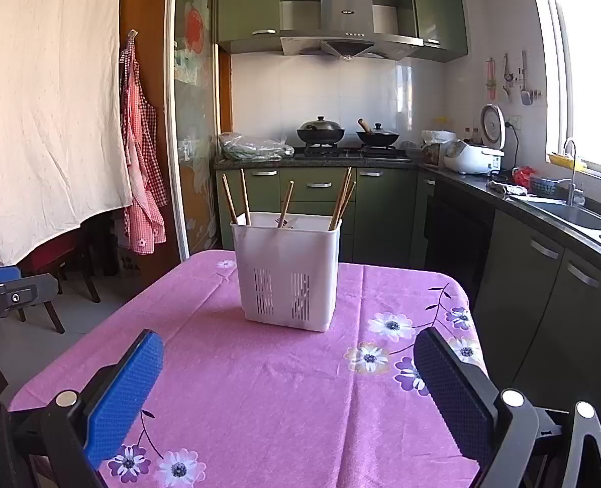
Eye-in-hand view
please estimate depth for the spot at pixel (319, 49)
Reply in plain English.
The depth is 1.97 meters.

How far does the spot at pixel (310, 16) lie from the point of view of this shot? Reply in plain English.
Close to 1.93 meters.

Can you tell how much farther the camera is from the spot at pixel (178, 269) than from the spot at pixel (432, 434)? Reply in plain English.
Around 0.38 meters, I think.

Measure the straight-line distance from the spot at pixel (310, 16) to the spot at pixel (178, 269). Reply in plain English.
My estimate is 2.26 meters.

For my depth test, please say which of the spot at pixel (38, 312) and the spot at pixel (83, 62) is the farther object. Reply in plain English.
I think the spot at pixel (38, 312).

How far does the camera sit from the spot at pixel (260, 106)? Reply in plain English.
Roughly 2.20 meters.

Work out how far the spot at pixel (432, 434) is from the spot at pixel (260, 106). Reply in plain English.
About 2.35 meters, straight-line.

